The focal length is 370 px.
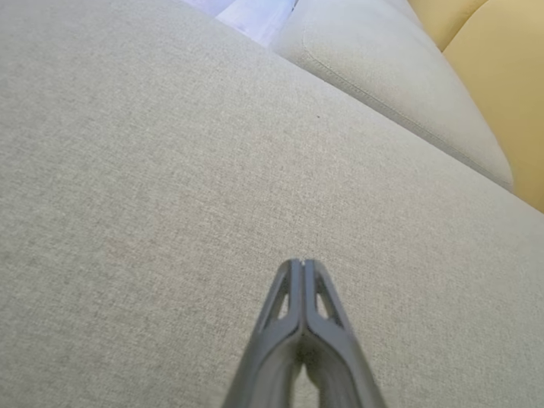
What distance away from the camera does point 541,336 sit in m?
0.282

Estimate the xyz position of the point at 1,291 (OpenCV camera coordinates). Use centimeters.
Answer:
(-10.8, 3.5, 15.1)

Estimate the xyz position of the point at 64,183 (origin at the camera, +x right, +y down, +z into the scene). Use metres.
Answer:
(-0.104, -0.011, 0.192)

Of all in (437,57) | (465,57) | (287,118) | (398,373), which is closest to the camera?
(398,373)

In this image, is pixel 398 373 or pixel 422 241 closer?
pixel 398 373

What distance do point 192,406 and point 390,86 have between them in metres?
0.647

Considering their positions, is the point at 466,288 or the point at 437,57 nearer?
the point at 466,288

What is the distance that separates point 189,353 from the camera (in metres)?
0.168

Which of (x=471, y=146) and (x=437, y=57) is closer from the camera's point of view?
(x=471, y=146)

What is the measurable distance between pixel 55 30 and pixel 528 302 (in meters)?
0.438

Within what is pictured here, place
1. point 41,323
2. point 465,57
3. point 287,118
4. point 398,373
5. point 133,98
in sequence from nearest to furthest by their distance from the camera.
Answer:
point 41,323 < point 398,373 < point 133,98 < point 287,118 < point 465,57

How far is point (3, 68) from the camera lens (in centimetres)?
23.0

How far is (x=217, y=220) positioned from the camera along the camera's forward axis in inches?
8.54

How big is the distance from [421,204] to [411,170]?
55 millimetres

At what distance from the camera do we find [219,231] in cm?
21.2

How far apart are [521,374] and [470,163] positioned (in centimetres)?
54.9

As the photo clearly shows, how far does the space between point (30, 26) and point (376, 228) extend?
0.290 m

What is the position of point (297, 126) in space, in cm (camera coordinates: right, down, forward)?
(2.2, -6.8, 32.4)

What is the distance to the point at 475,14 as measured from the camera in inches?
51.72

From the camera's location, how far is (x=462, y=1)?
1477 millimetres

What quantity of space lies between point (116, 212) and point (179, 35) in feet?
0.765

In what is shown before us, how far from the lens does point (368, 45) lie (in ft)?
2.404

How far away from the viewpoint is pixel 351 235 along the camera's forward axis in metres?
0.257
